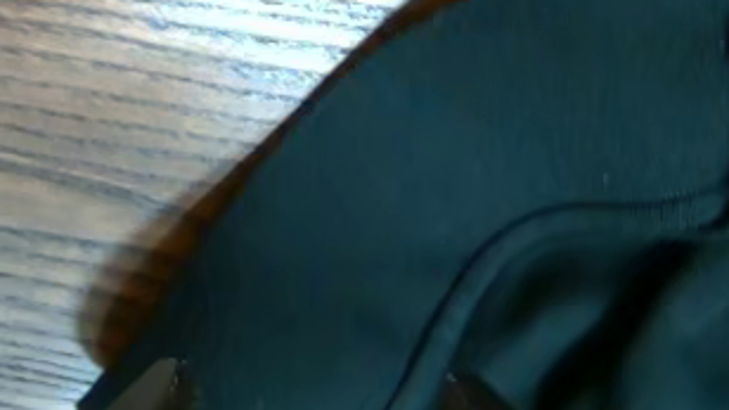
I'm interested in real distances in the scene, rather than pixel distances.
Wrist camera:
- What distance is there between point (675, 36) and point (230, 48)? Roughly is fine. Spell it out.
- Four inches.
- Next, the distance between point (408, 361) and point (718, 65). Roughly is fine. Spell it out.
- Four inches.
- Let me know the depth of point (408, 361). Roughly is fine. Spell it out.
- Seven inches.
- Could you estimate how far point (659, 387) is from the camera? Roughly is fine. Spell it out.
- Eight inches.
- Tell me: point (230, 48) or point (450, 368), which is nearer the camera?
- Point (230, 48).
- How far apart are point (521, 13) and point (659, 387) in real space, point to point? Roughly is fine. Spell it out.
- Four inches.
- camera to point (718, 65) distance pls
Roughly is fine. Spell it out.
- Seven inches.
